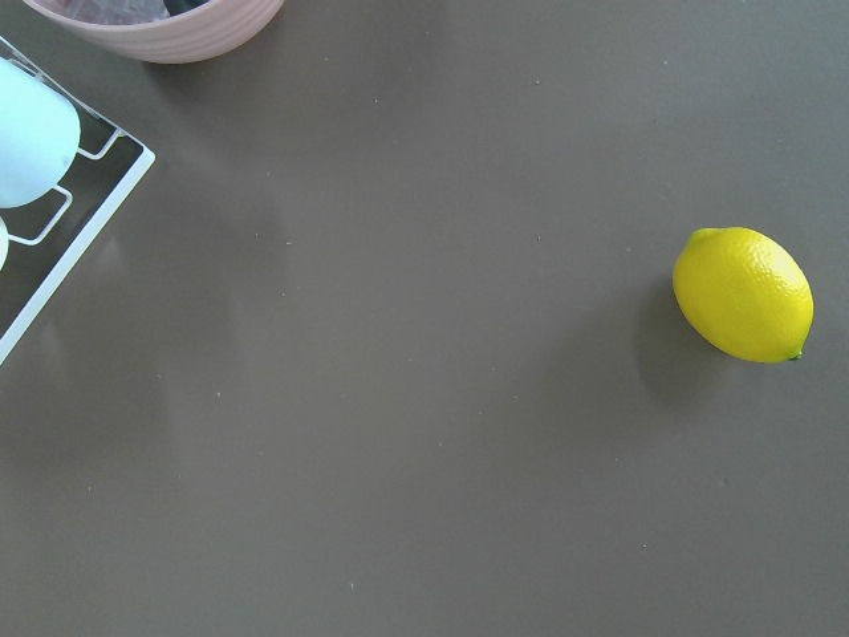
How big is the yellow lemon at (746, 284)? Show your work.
Actual size ≈ 7.0 cm
Edges: (724, 351), (763, 235)
Size in pixels = √((763 - 724)² + (351 - 235)²) = 122 px
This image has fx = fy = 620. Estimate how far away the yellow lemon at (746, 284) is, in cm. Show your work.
Depth = focal length · actual size / size in pixels = 620 · 7.0 / 122 = 35.6 cm
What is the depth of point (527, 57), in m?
0.43
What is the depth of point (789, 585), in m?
0.37
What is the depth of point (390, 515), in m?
0.39
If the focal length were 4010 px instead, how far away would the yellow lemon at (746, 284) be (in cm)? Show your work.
Depth = focal length · actual size / size in pixels = 4010 · 7.0 / 122 = 230.1 cm
